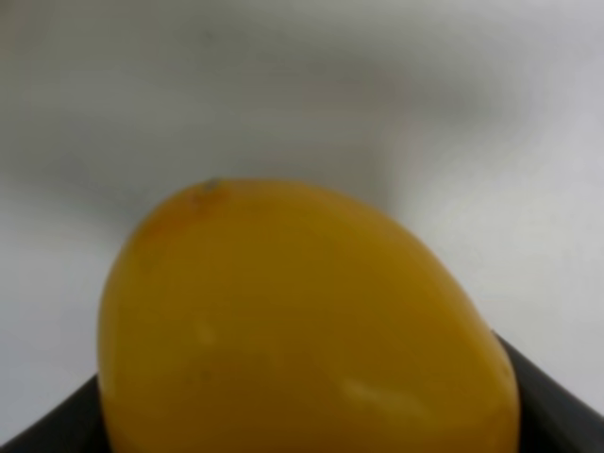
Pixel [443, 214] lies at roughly 14 centimeters from the camera.
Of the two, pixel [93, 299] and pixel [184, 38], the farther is pixel [93, 299].
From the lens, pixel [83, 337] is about 17 centimeters away.
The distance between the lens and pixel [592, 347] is 16 centimeters.
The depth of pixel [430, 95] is 13 centimeters.
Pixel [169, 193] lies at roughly 15 centimeters from the camera.
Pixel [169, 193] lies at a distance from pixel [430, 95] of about 7 centimeters.
